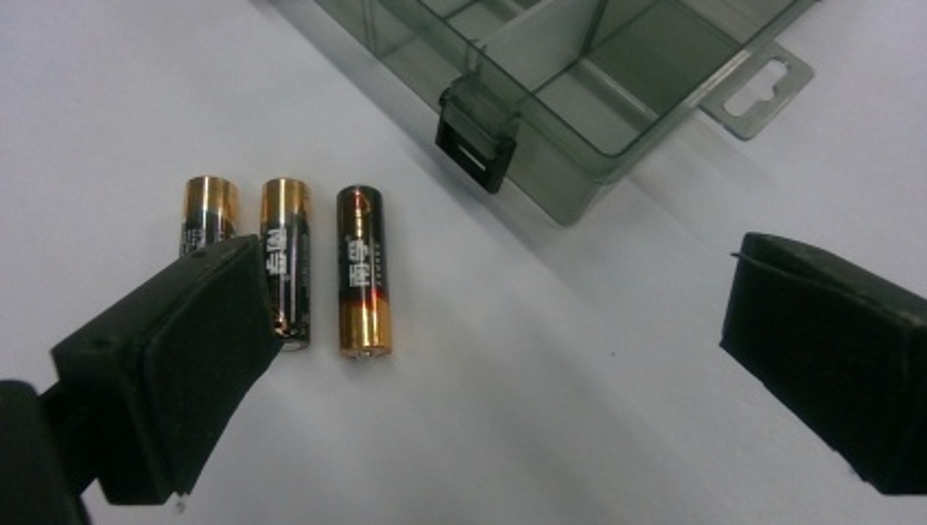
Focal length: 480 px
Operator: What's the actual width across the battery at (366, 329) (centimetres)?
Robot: 1.2
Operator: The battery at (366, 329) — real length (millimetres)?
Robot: 49
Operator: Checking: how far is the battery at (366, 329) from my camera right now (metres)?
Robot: 0.125
